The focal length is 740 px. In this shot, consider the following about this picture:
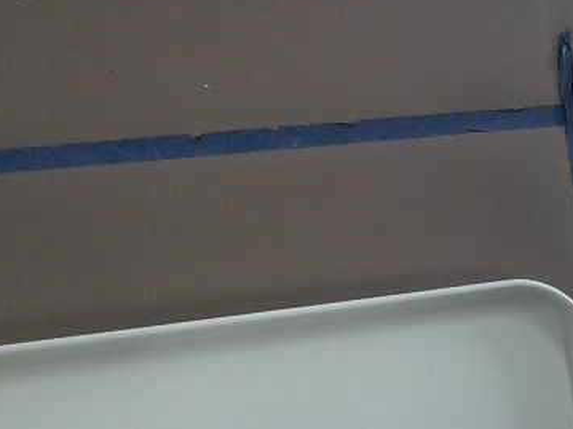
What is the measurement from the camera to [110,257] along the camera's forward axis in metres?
0.302

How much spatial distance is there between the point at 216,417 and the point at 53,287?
8.0cm

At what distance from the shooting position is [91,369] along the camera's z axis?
29.4 centimetres

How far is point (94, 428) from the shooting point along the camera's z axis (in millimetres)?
290

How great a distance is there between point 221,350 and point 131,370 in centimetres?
3.4

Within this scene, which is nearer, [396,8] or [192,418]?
[192,418]

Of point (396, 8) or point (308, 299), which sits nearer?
point (308, 299)

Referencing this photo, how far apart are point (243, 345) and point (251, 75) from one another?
0.112 m

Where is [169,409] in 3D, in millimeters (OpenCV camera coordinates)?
(-44, 75, 293)

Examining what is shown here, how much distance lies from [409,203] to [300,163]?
4.9 cm

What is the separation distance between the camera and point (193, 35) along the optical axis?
0.319m

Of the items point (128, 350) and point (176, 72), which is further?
point (176, 72)

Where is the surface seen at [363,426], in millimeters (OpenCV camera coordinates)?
(31, 85, 295)

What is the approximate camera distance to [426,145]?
31.7 centimetres

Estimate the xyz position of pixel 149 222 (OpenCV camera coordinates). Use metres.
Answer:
(-0.054, 0.003, 0.305)

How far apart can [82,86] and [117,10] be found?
0.118 ft

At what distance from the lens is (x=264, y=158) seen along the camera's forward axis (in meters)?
0.312

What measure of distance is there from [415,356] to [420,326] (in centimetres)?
1.2

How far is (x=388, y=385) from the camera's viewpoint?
0.298 metres

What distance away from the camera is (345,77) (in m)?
0.320

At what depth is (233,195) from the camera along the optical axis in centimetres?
30.9
